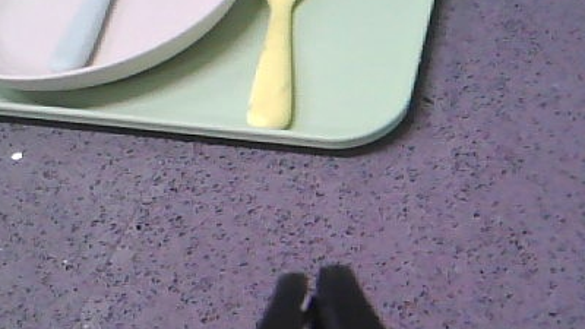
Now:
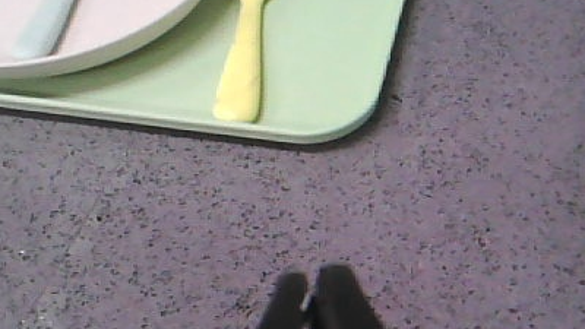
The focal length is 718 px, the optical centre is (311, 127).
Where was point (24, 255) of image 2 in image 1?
[67, 264]
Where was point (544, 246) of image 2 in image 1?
[583, 248]
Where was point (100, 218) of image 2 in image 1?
[139, 227]
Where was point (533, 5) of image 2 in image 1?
[564, 1]
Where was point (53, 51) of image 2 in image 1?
[89, 62]
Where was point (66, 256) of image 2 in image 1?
[108, 265]
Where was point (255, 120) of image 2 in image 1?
[288, 126]
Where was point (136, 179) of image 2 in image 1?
[173, 187]
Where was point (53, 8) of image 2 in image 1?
[87, 19]
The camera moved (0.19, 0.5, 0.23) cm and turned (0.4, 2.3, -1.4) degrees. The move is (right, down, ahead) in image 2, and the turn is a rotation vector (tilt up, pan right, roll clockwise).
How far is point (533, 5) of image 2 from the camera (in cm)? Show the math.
In image 1: (564, 1)
Lens distortion: small
Corrected for the turn = (564, 1) rotated by (-0.4, -2.3, 1.4) degrees = (535, 14)
Shift in y = 14 - 5 = 9 px, too small to triangulate
Depth ~ 40.5 cm
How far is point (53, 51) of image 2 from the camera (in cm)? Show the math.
In image 1: (89, 62)
Lens distortion: small
Corrected for the turn = (89, 62) rotated by (-0.4, -2.3, 1.4) degrees = (59, 60)
Shift in y = 60 - 51 = 9 px, too small to triangulate
Depth ~ 39.5 cm
